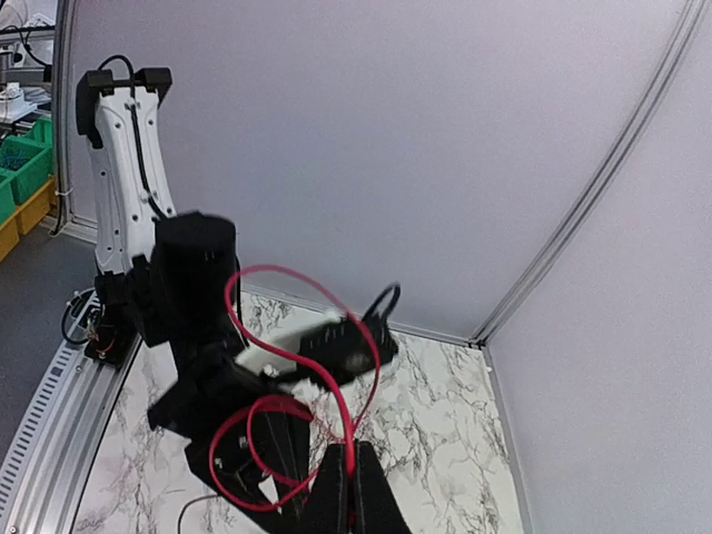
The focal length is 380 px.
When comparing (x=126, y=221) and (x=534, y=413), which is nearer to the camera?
(x=126, y=221)

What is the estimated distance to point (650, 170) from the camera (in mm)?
527

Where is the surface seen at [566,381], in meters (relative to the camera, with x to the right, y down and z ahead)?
(0.408, 0.217, 0.610)

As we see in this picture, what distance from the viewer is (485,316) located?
889mm

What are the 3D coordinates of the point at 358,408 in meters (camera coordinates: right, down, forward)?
(0.021, 0.250, 0.632)

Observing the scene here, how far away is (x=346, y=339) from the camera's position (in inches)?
7.52

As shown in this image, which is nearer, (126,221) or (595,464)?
(126,221)

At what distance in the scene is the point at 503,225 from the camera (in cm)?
72.6

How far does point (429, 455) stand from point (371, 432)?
116mm

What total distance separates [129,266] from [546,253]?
770mm

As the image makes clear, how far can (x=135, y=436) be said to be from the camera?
45.1cm

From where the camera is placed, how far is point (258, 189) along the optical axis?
0.677 meters

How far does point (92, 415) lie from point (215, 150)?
47.6cm

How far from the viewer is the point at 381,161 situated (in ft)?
2.116

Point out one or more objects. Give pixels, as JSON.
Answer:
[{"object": "red cable", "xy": [292, 280]}]

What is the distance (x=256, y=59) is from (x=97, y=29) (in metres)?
0.297

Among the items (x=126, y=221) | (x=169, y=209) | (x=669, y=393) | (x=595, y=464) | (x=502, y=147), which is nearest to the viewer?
(x=126, y=221)

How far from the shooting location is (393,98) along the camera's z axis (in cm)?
57.5
